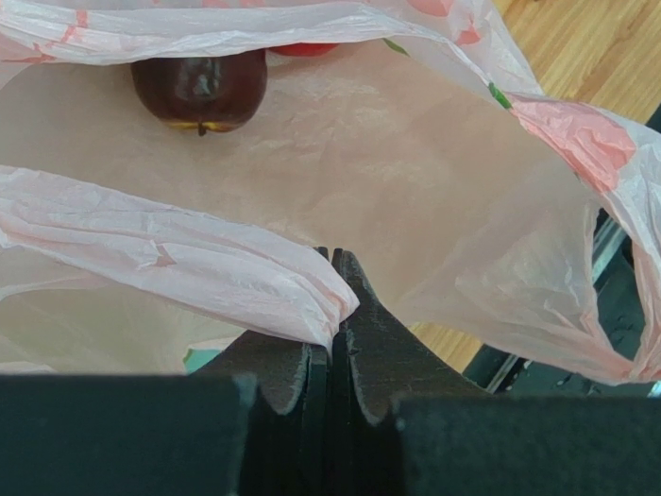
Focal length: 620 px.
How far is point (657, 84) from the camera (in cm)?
56.0
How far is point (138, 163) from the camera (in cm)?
35.8
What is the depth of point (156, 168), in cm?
36.1
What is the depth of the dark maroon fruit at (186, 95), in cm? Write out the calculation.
Real size ≈ 6.8 cm
Opposite edges: (140, 100), (266, 89)
Apparent size = √((266 - 140)² + (100 - 89)²) = 126 px
Depth = focal length × real size / apparent size = 620 × 6.8 / 126 = 33.5 cm
